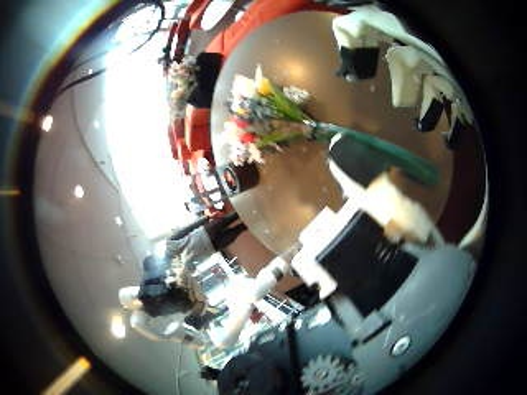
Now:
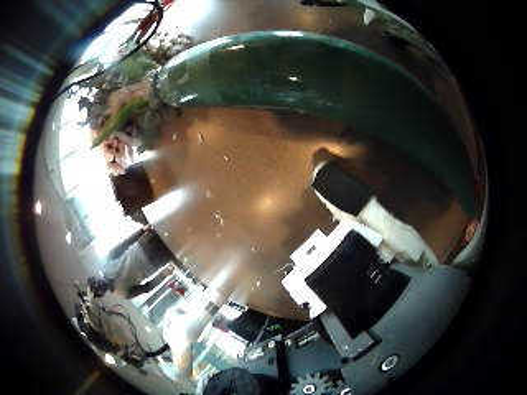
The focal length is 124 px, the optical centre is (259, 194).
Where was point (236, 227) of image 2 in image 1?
[335, 195]
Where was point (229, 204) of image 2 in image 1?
[335, 184]
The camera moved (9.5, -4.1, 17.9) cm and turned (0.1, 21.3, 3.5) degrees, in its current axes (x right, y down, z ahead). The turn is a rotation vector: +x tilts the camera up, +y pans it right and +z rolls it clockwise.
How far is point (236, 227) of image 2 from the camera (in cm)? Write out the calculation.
Match in image 1: (335, 195)
Lens distortion: too large to triangulate
Estimated depth ≈ 13.2 cm
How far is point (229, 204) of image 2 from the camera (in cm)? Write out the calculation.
Match in image 1: (335, 184)
Lens distortion: too large to triangulate
Estimated depth ≈ 12.1 cm
